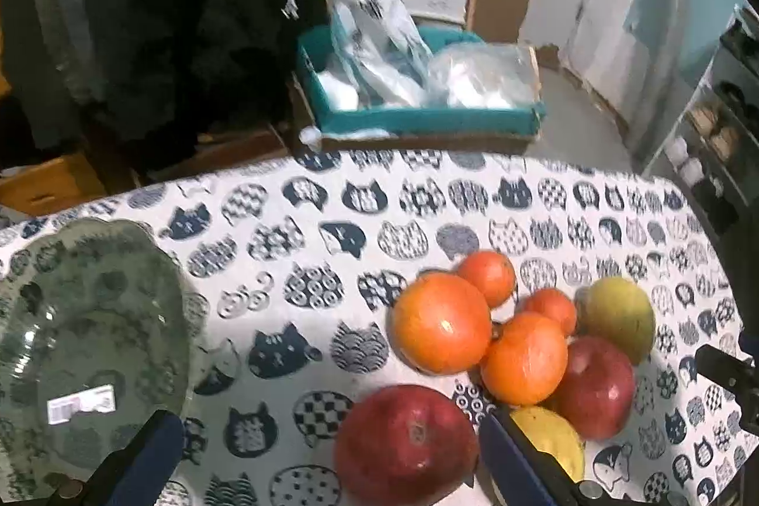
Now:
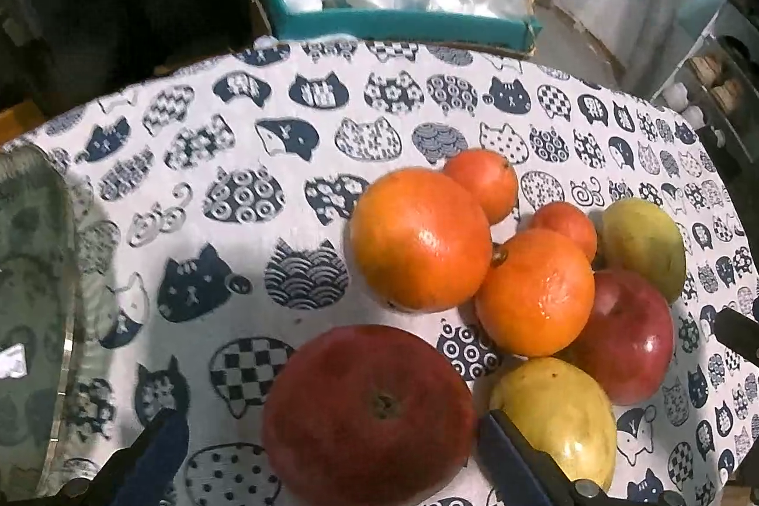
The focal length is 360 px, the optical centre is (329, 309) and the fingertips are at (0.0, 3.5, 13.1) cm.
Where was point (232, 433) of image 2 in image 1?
[308, 458]
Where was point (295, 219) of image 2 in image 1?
[352, 306]
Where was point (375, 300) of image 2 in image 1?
[409, 366]
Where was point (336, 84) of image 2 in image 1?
[378, 191]
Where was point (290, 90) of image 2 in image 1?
[342, 196]
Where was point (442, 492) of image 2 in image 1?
out of view
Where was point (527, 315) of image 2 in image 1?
[515, 376]
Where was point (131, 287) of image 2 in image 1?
[223, 349]
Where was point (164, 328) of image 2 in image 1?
[254, 382]
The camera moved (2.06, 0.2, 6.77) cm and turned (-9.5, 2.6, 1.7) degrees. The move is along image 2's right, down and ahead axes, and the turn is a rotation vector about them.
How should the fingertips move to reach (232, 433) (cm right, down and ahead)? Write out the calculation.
In image 1: (308, 458)
Lens distortion: too large to triangulate
Depth by eye ~ 13.9 cm
Right of the camera ~ -4.0 cm
Down from the camera ~ 5.2 cm
From the fingertips = (right, down, depth) - fingertips = (-4.0, 5.2, 13.9) - (0.0, 3.5, 13.1) = (-4.0, 1.7, 0.8) cm
Between the fingers? no
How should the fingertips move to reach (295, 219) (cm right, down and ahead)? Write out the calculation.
In image 1: (352, 306)
Lens distortion: small
Without the rotation = (352, 306) rotated by (9.5, -2.6, -1.7) degrees = (335, 245)
Shift in x = 335 - 295 = 40 px
Pixels from centre = 335 - 329 = 6 px
Depth = (focal length * move right - pixels from centre * move ahead) / shift = (360 * 2.06 - 6 * 6.77) / 40 = (741.6 - 40.62) / 40 = 700.98 / 40 = 17.5 cm
Right of the camera = (x - centre x) * depth / focal length = (295 - 329) * 17.5 / 360 = -1.7 cm
Down from the camera = (y - centre y) * depth / focal length = (219 - 309) * 17.5 / 360 = -4.4 cm
From the fingertips = (right, down, depth) - fingertips = (-1.7, -4.4, 17.5) - (0.0, 3.5, 13.1) = (-1.7, -7.9, 4.4) cm
Between the fingers? no
